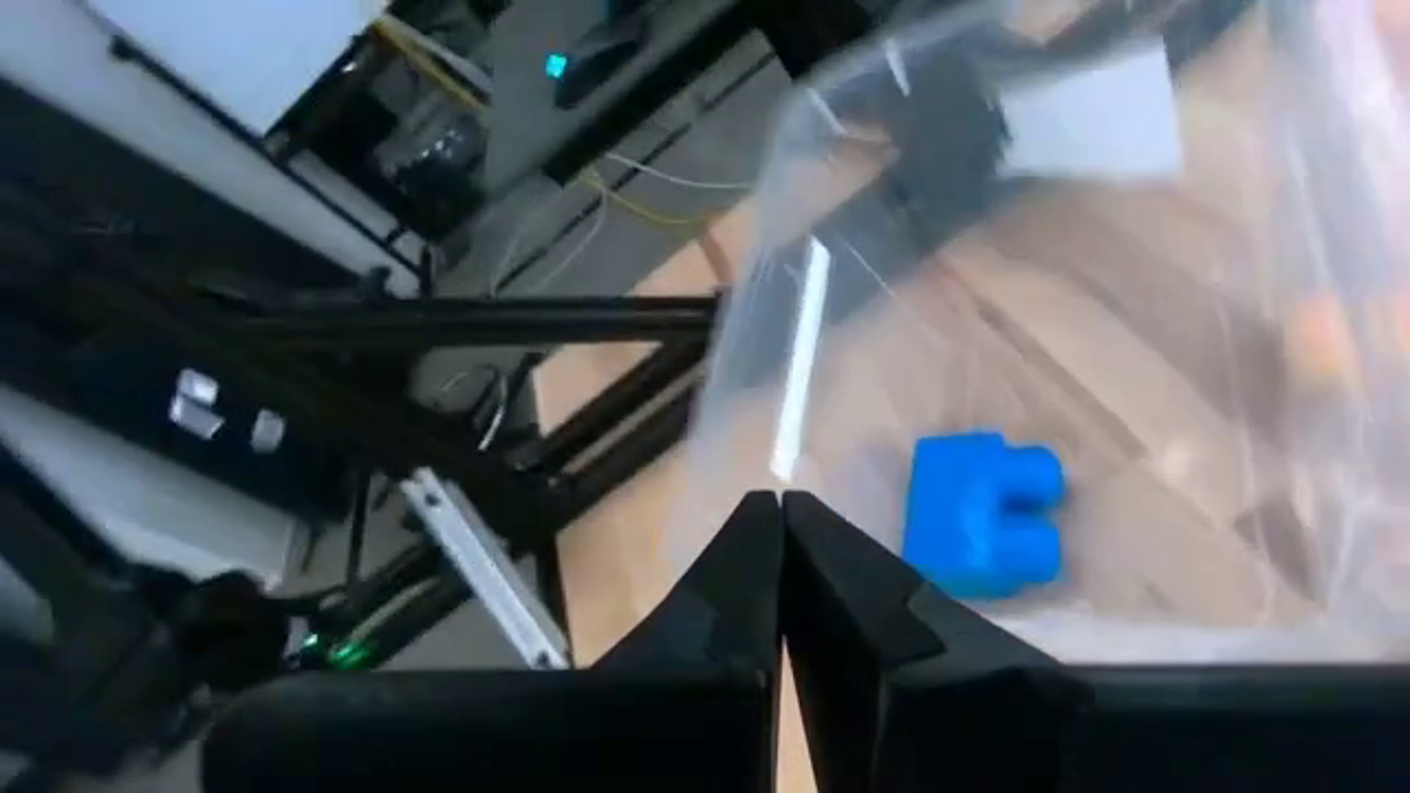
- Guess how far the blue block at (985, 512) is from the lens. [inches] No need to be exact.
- Approximately 12 in
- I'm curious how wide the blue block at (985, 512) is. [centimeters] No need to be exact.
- Approximately 6 cm
